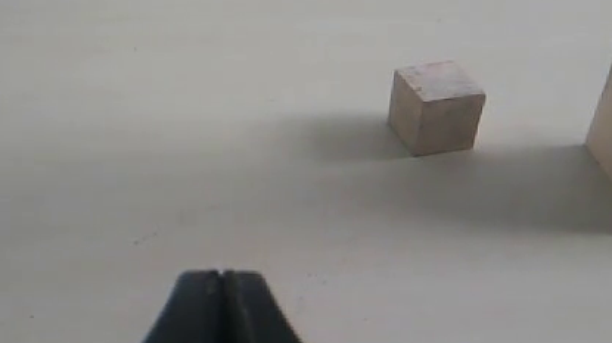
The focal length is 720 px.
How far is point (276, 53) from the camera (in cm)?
54.0
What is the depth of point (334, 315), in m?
0.34
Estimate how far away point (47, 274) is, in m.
0.36
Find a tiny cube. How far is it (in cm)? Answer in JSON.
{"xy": [437, 103], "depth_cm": 41.6}
